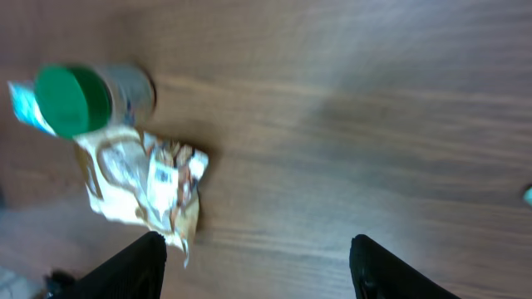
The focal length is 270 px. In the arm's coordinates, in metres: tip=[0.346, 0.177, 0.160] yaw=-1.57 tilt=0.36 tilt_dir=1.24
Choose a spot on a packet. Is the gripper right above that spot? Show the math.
Packet: at (143, 169)
Going straight down, the gripper lands at: (326, 132)
Error right in the picture ≈ -0.187 m
Error up in the picture ≈ -0.051 m
Picture right, in the arm's axes = (cos(yaw), sin(yaw)) = (cos(-1.57), sin(-1.57)) = (0.001, -1.000)
Picture up, in the arm's axes = (-sin(yaw), cos(yaw)) = (1.000, 0.001)
Move = error right × picture right + error up × picture up = -0.187 × (0.001, -1.000) + (-0.051) × (1.000, 0.001) = (-0.051, 0.187) m
New position = tip + move = (0.346, 0.177) + (-0.051, 0.187) = (0.295, 0.364) m
Length of the move = √((-0.051)² + 0.187²) = 0.194 m
Lined up (within 0.02 m)? 0.194 ≥ 0.02, so no
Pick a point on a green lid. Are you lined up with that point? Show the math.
Green lid: at (71, 88)
Going straight down, the gripper lands at: (326, 132)
Error right in the picture ≈ -0.207 m
Error up in the picture ≈ 0.040 m
Picture right, in the arm's axes = (cos(yaw), sin(yaw)) = (cos(-1.57), sin(-1.57)) = (0.001, -1.000)
Picture up, in the arm's axes = (-sin(yaw), cos(yaw)) = (1.000, 0.001)
Move = error right × picture right + error up × picture up = -0.207 × (0.001, -1.000) + 0.040 × (1.000, 0.001) = (0.040, 0.207) m
New position = tip + move = (0.346, 0.177) + (0.040, 0.207) = (0.386, 0.384) m
Length of the move = √(0.040² + 0.207²) = 0.211 m
Lined up (within 0.02 m)? 0.211 ≥ 0.02, so no
